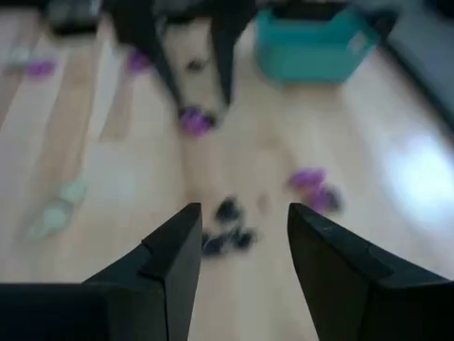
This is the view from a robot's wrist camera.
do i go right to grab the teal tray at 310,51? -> Yep
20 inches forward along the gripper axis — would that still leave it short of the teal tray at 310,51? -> Nope
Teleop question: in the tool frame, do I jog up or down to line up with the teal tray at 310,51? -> Up
